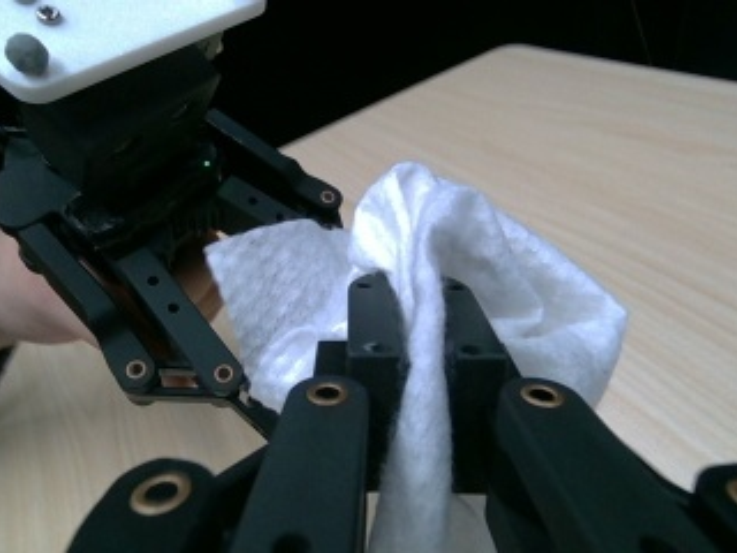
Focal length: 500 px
Straight-line distance, the spot at pixel (44,321) to the wipe at (523,277): 17 centimetres.
Seen from the camera, the wipe at (523,277) lies at a depth of 11 centimetres.
The distance from the spot at pixel (632,134) to the spot at pixel (692,339) is 20 centimetres.
Going straight from the spot at pixel (19,349) to the spot at pixel (84,388) covers 8 centimetres.
Between the spot at pixel (692,339) and the spot at pixel (21,309), the nearer to the camera turns out to be the spot at pixel (21,309).
